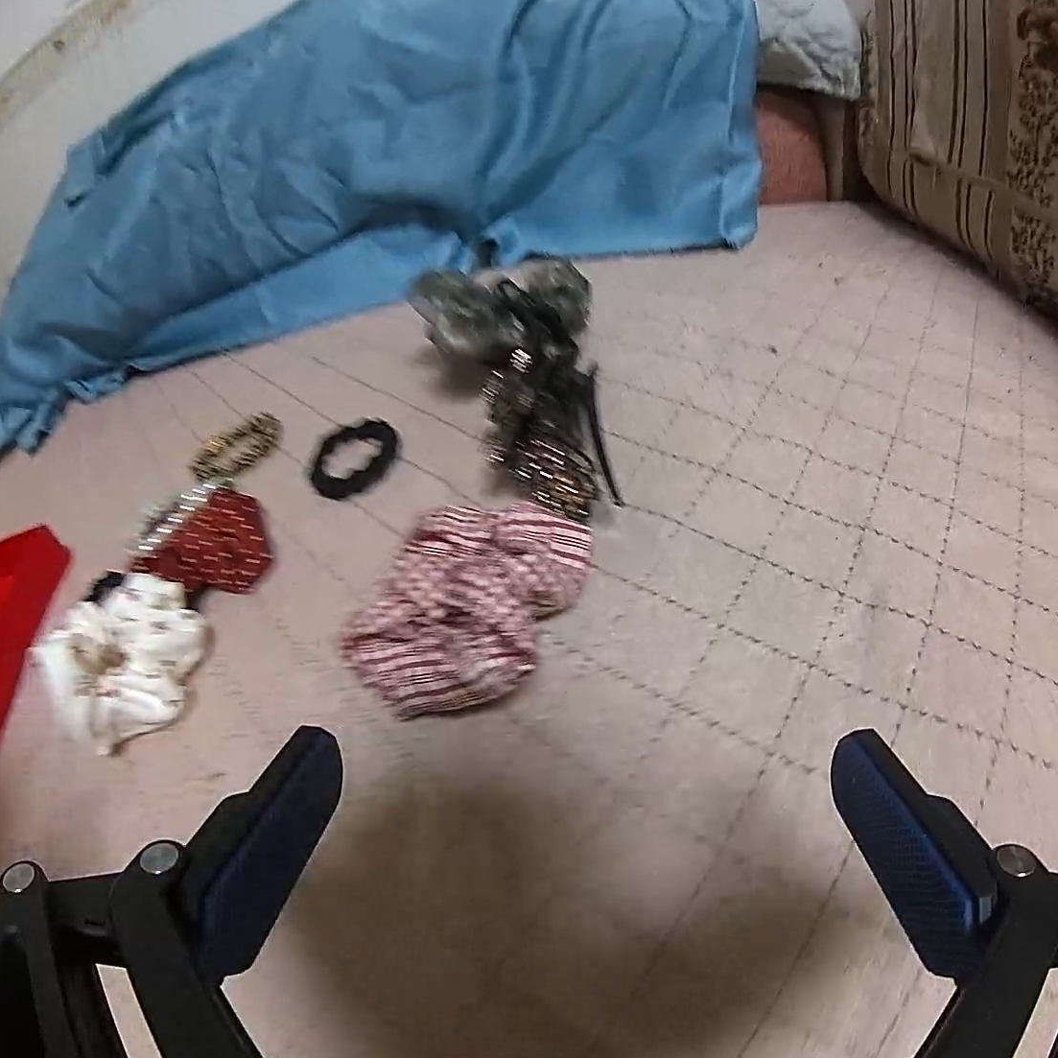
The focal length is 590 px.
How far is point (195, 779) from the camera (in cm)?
18.1
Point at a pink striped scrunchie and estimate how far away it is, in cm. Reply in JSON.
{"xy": [445, 637], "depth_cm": 18.1}
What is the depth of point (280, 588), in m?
0.24
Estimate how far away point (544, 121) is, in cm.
40.7
